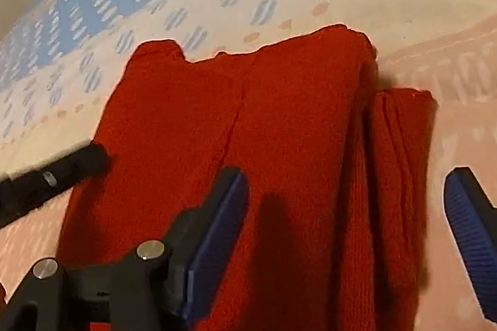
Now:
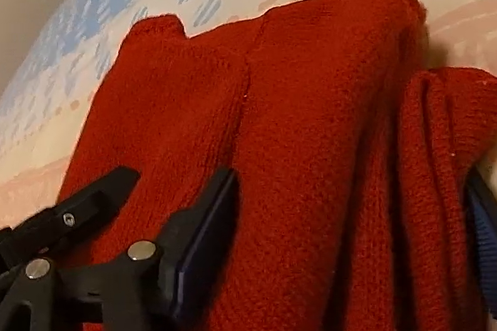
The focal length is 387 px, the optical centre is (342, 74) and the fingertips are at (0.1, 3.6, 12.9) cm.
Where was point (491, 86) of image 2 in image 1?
[420, 99]
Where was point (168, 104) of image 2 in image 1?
[174, 118]
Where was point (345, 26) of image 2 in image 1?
[329, 61]
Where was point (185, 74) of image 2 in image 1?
[188, 93]
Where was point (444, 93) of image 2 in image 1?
[391, 103]
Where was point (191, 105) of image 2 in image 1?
[195, 120]
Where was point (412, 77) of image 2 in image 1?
[371, 93]
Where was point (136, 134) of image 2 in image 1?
[143, 142]
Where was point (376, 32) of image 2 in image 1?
[347, 66]
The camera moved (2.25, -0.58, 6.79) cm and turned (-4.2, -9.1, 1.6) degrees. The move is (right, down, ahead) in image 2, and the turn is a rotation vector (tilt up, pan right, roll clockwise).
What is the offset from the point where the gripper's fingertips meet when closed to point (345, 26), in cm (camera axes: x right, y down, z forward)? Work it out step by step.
Same point in image 1: (329, 61)
Lens distortion: small
Without the rotation = (329, 61) rotated by (4.2, 9.1, -1.6) degrees = (390, 32)
Shift in x = 390 - 345 = 45 px
Pixels from centre = 390 - 342 = 48 px
Depth = (focal length * move right - pixels from centre * move ahead) / shift = (387 * 2.25 - 48 * 6.79) / 45 = (870.75 - 325.92) / 45 = 544.83 / 45 = 12.1 cm
Right of the camera = (x - centre x) * depth / focal length = (345 - 342) * 12.1 / 387 = 0.1 cm
Down from the camera = (y - centre y) * depth / focal length = (26 - 74) * 12.1 / 387 = -1.5 cm
From the fingertips = (right, down, depth) - fingertips = (0.1, -1.5, 12.1) - (0.1, 3.6, 12.9) = (0.0, -5.1, -0.8) cm
Between the fingers? no
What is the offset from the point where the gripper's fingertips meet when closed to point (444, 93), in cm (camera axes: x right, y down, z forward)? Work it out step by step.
Same point in image 1: (391, 103)
Lens distortion: small
Without the rotation = (391, 103) rotated by (4.2, 9.1, -1.6) degrees = (456, 73)
Shift in y = 73 - 93 = -20 px
Pixels from centre = 73 - 74 = -1 px
Depth = (focal length * move down - pixels from centre * move ahead) / shift = (387 * (-0.58) - (-1) * 6.79) / (-20) = (-224.46 - (-6.79)) / (-20) = -217.67 / (-20) = 10.9 cm
Right of the camera = (x - centre x) * depth / focal length = (444 - 342) * 10.9 / 387 = 2.9 cm
Down from the camera = (y - centre y) * depth / focal length = (93 - 74) * 10.9 / 387 = 0.5 cm
From the fingertips = (right, down, depth) - fingertips = (2.9, 0.5, 10.9) - (0.1, 3.6, 12.9) = (2.8, -3.1, -2.0) cm
Between the fingers? no
